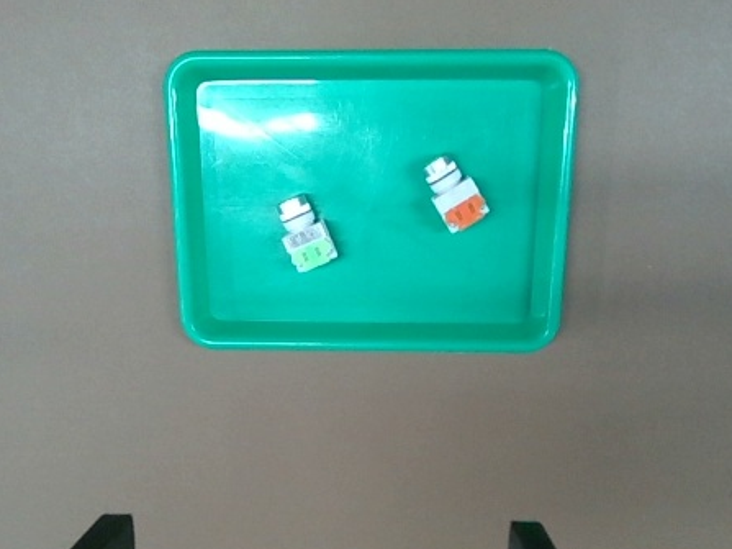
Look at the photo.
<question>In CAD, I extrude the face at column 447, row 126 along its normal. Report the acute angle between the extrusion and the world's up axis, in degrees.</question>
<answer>0°</answer>
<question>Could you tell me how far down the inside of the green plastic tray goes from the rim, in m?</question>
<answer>0.02 metres</answer>
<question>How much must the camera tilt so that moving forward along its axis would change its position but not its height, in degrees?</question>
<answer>78°</answer>
